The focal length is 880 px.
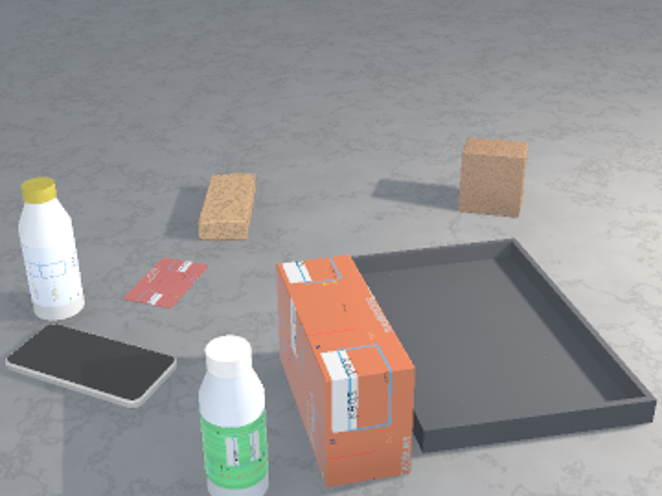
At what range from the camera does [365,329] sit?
25.08 inches

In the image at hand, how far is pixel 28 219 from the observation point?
77.1 cm

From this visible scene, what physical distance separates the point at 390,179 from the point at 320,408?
1.707 ft

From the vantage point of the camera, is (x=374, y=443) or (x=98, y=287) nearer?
(x=374, y=443)

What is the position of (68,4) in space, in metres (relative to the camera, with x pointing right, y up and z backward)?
(-0.595, 0.555, -1.943)

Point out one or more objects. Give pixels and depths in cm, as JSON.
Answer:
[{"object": "bottle", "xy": [234, 423], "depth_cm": 57.9}, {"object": "card", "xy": [166, 281], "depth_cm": 87.5}, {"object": "phone", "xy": [92, 364], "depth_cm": 74.2}]

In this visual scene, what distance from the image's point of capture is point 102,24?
177.6cm

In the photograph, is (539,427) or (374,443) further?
(539,427)

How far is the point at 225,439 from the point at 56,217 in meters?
0.30

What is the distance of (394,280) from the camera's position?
0.87 metres

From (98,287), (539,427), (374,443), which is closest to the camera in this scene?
(374,443)

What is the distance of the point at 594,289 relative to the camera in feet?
2.83

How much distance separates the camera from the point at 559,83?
4.544ft

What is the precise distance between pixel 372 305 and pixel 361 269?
0.22 meters

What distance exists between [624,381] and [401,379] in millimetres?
217

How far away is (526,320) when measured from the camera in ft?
2.66

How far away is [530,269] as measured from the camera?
868mm

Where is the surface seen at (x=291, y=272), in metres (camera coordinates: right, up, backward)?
(-0.032, -0.020, -0.707)
